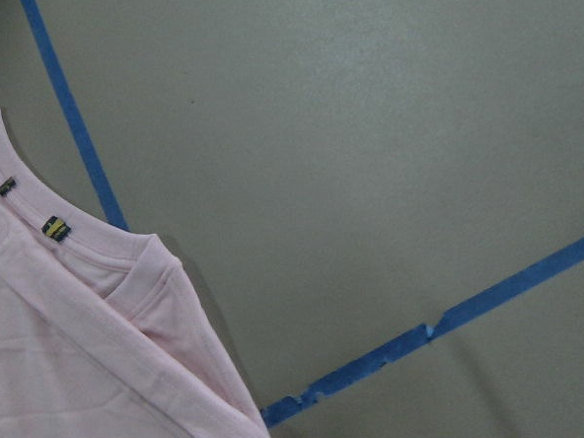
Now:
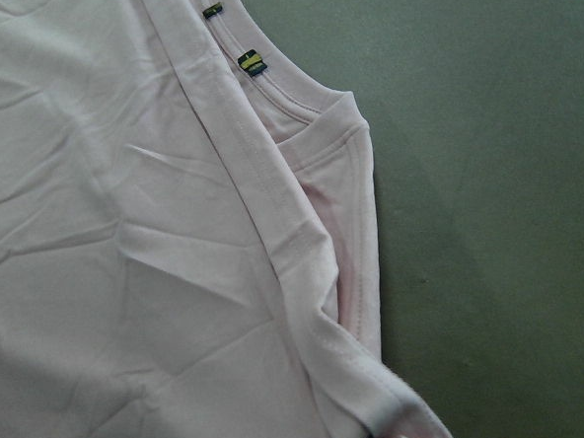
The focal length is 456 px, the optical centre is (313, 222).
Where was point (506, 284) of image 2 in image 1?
out of view
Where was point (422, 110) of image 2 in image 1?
out of view
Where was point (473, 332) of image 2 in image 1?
out of view
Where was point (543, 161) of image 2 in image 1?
out of view
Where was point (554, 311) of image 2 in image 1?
out of view
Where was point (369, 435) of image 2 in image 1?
out of view
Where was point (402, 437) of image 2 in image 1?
out of view
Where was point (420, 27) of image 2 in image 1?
out of view
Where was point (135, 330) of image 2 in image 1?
out of view
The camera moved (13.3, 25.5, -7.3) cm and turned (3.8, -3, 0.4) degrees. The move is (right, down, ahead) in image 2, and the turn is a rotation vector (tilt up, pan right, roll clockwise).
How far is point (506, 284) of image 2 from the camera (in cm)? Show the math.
Same point in image 1: out of view, so can't triangulate
Depth: about 20.3 cm
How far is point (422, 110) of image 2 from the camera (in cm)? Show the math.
Same point in image 1: out of view, so can't triangulate
Depth: about 23.4 cm
